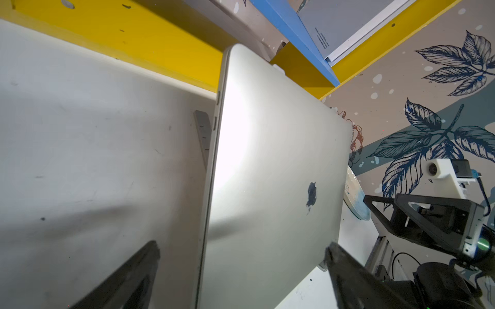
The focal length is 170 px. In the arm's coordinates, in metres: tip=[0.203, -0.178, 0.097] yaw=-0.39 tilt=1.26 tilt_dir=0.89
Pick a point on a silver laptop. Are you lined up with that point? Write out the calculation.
Silver laptop: at (277, 168)
Going straight down, the gripper lands at: (214, 257)
Error right in the picture ~ 0.036 m
Error up in the picture ~ 0.065 m
Picture right, in the arm's axes = (cos(yaw), sin(yaw)) = (cos(-0.39), sin(-0.39)) = (0.925, -0.380)
Picture up, in the arm's axes = (-sin(yaw), cos(yaw)) = (0.380, 0.925)
Move = error right * picture right + error up * picture up = 0.036 * (0.925, -0.380) + 0.065 * (0.380, 0.925) = (0.058, 0.046) m
New position = tip + move = (0.203, -0.178) + (0.058, 0.046) = (0.261, -0.132) m
Distance to move = sqrt(0.058**2 + 0.046**2) = 0.074 m
Lined up (within 0.02 m)? 0.074 >= 0.02, so no
